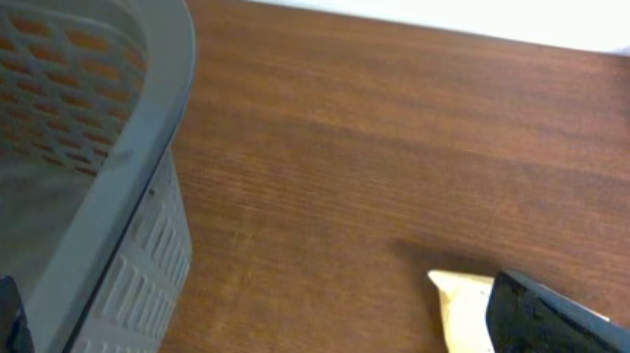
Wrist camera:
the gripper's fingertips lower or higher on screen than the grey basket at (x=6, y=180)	lower
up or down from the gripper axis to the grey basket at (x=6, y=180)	down
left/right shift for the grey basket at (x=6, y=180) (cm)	left 23.4
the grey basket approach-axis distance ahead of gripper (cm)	30.0
